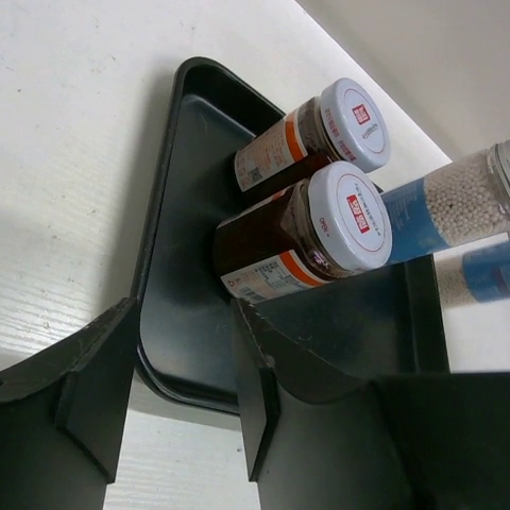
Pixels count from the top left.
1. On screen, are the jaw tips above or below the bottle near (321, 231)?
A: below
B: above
A: below
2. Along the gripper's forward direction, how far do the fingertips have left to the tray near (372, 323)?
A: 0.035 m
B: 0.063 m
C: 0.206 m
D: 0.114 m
D: 0.114 m
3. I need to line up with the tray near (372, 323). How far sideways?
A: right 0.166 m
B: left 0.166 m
A: right 0.166 m
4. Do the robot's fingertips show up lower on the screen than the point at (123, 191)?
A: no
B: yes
B: yes
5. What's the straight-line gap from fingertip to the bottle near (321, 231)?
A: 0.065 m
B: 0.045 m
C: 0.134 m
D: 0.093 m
D: 0.093 m
